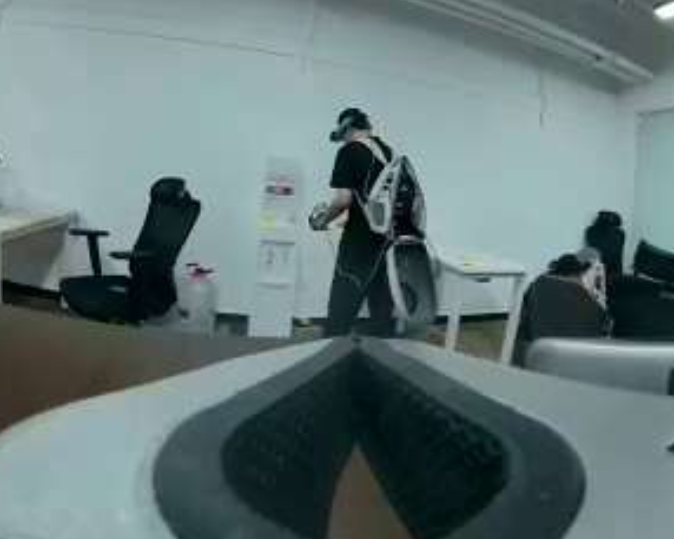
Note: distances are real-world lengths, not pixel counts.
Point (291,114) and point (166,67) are 3.3 ft apart.
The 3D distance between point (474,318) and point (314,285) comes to 5.2 ft.
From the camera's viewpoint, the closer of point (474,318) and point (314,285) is point (314,285).
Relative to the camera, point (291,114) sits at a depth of 8.1 ft.
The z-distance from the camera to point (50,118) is 6.8 ft.
